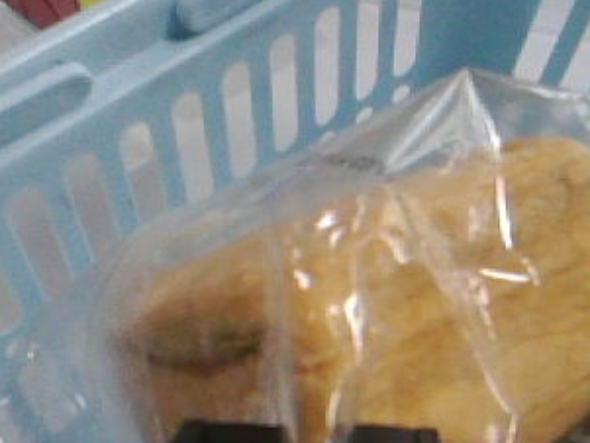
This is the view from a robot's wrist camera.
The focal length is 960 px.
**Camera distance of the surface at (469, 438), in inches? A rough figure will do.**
~6in.

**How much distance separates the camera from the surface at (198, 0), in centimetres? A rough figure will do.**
~28cm.

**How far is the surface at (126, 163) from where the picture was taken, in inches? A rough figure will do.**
~12in.

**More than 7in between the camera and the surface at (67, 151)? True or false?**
True.

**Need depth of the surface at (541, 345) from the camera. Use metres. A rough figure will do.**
~0.17m.

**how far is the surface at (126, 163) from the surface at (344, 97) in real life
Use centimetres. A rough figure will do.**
~10cm.

